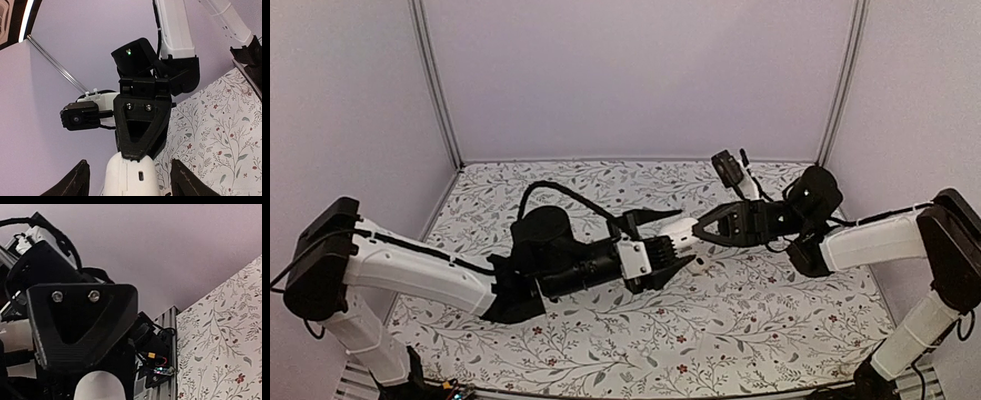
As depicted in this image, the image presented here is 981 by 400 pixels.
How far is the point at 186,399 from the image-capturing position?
46.1 cm

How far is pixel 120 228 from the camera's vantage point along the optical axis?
0.733m

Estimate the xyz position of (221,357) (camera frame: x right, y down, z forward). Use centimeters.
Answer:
(17.9, 10.5, 47.9)

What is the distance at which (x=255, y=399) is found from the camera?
0.345m

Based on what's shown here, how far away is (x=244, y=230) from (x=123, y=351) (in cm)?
65.8

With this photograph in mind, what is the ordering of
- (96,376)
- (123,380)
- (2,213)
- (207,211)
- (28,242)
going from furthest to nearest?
(2,213) → (207,211) → (28,242) → (123,380) → (96,376)

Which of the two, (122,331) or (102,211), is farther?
(102,211)

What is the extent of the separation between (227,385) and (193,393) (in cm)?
7.4

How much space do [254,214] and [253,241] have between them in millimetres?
75

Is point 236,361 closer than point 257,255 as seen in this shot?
Yes

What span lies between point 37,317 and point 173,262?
67.2 cm

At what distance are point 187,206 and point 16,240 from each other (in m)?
0.461

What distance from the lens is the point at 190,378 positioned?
1.641 feet

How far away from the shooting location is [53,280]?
0.233 meters

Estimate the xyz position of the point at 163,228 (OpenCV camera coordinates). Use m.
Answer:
(0.093, -0.207, 0.717)

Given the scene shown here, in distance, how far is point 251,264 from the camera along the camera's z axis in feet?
2.127

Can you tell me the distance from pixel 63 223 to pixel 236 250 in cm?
51.8

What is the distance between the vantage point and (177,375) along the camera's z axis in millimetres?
542

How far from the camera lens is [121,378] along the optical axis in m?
0.169

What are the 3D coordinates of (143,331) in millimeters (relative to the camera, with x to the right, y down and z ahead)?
(28, 66, 580)

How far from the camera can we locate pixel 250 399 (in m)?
0.353

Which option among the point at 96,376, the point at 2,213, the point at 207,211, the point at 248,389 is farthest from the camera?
the point at 2,213
